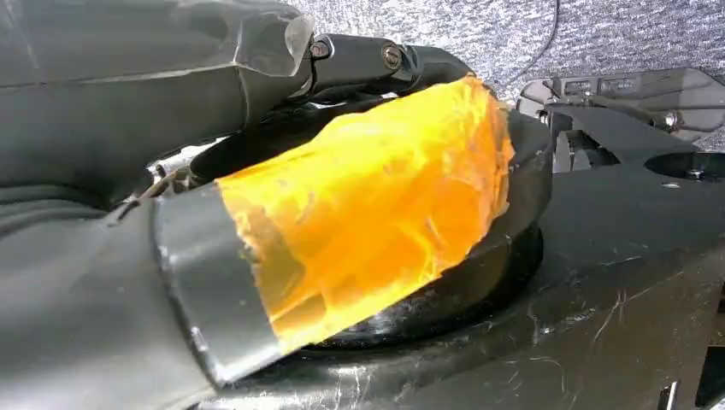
Please tell me the depth of the point at (527, 296) as seen from the camera.
A: 0.084 m
B: 0.033 m
C: 0.053 m
-> A
What depth does the camera see the point at (386, 328) at?
A: 0.026 m
B: 0.015 m
C: 0.077 m
D: 0.045 m
-> C
For this photo, is the point at (593, 341) or the point at (562, 26) closer to the camera?
A: the point at (562, 26)
B: the point at (593, 341)
-> B
Is the point at (573, 248) or the point at (672, 196) the nearer one?
A: the point at (672, 196)
B: the point at (573, 248)
-> B
What is the distance between the camera and the point at (433, 335)?
A: 0.127 m
B: 0.048 m
C: 0.078 m
-> C
what is distance between the point at (386, 328) and the point at (672, 196)
A: 0.512 m
B: 1.099 m
C: 0.111 m
D: 0.239 m
-> C
Distance between the point at (573, 248) and the point at (593, 341) please
A: 0.023 m
B: 0.013 m
C: 0.007 m
-> A
